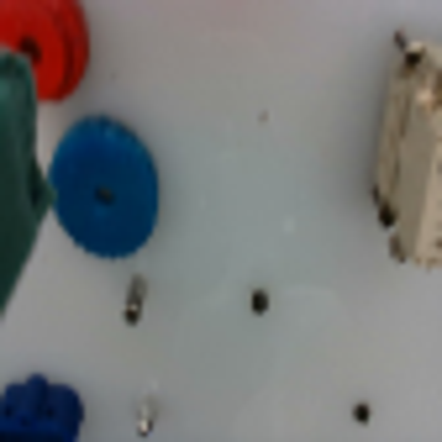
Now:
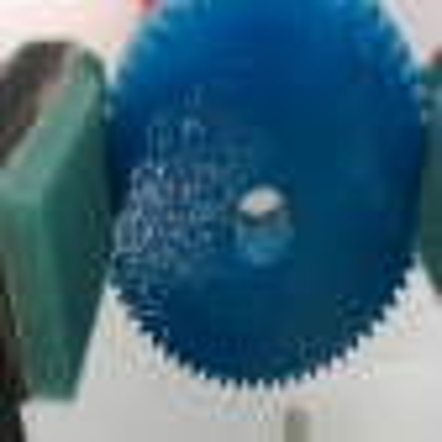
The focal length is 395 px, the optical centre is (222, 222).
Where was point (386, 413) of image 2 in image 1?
out of view
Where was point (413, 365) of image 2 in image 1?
out of view
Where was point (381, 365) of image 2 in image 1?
out of view
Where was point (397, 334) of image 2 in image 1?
out of view
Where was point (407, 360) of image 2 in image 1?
out of view
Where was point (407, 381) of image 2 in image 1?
out of view
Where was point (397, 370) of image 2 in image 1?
out of view
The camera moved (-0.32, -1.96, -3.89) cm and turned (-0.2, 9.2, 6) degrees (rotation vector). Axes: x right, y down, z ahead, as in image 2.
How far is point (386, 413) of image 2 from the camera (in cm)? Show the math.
Match in image 1: out of view, so can't triangulate
Depth ≈ 32.5 cm
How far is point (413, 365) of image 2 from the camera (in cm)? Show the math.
Match in image 1: out of view, so can't triangulate
Depth ≈ 31.6 cm
